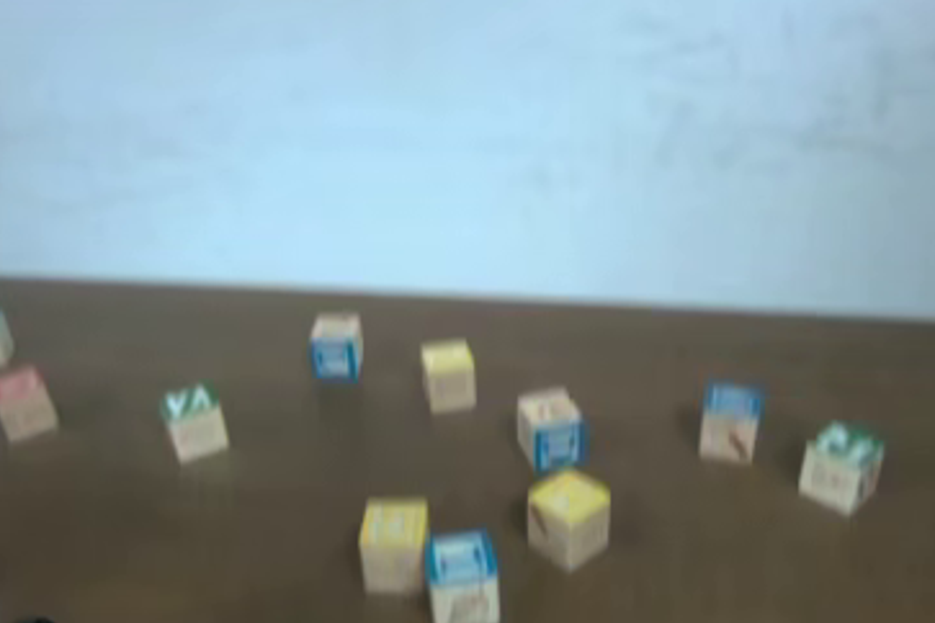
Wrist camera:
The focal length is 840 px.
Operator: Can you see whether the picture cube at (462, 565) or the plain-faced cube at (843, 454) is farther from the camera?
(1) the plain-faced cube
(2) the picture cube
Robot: (1)
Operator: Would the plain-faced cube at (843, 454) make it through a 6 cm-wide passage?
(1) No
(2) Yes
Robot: (2)
